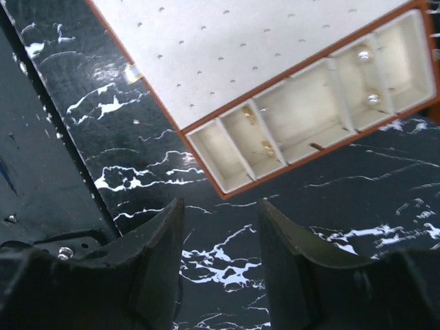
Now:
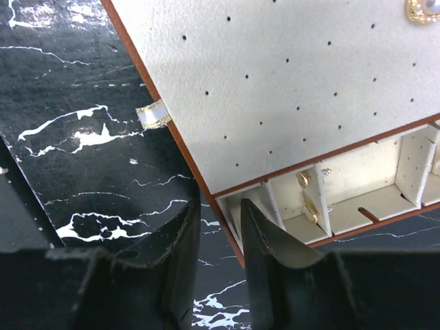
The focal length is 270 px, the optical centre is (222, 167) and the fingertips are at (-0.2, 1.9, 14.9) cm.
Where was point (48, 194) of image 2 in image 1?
[87, 152]
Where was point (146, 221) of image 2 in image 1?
[152, 171]
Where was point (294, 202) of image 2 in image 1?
[257, 144]
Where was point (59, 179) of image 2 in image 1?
[92, 140]
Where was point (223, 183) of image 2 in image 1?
[186, 120]
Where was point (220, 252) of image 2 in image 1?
[213, 199]
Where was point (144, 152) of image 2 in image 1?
[142, 114]
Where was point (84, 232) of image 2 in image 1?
[112, 183]
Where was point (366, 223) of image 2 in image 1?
[313, 152]
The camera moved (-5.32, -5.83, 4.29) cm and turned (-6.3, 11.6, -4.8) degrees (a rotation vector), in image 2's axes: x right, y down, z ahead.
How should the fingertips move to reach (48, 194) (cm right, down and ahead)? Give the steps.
Same point in image 1: (87, 152)
Lens distortion: small
Corrected for the turn = (87, 152) rotated by (6.3, -11.6, 4.8) degrees = (10, 102)
Shift in y = 102 − 194 = -92 px
Pixels from centre = 102 − 167 = -65 px
Depth = (focal length × move down − pixels from centre × move ahead) / shift = (270 × (-5.83) − (-65) × 4.29) / (-92) = (-1574.1 − (-278.85)) / (-92) = -1295.25 / (-92) = 14.1 cm
Right of the camera = (x − centre x) × depth / focal length = (48 − 222) × 14.1 / 270 = -9.1 cm
Down from the camera = (y − centre y) × depth / focal length = (194 − 167) × 14.1 / 270 = 1.4 cm
Offset = (right, down, depth) − fingertips = (-9.1, 1.4, 14.1) − (-0.2, 1.9, 14.9) = (-8.9, -0.5, -0.8) cm
Is that point where the fingertips would close? no
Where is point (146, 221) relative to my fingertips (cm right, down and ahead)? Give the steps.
Same point in image 1: (152, 171)
Lens distortion: small
Corrected for the turn = (152, 171) rotated by (6.3, -11.6, 4.8) degrees = (90, 131)
Shift in y = 131 − 221 = -90 px
Pixels from centre = 131 − 167 = -36 px
Depth = (focal length × move down − pixels from centre × move ahead) / shift = (270 × (-5.83) − (-36) × 4.29) / (-90) = (-1574.1 − (-154.44)) / (-90) = -1419.66 / (-90) = 15.8 cm
Right of the camera = (x − centre x) × depth / focal length = (146 − 222) × 15.8 / 270 = -4.4 cm
Down from the camera = (y − centre y) × depth / focal length = (221 − 167) × 15.8 / 270 = 3.2 cm
Offset = (right, down, depth) − fingertips = (-4.4, 3.2, 15.8) − (-0.2, 1.9, 14.9) = (-4.2, 1.3, 0.9) cm
Is that point where the fingertips would close? maybe
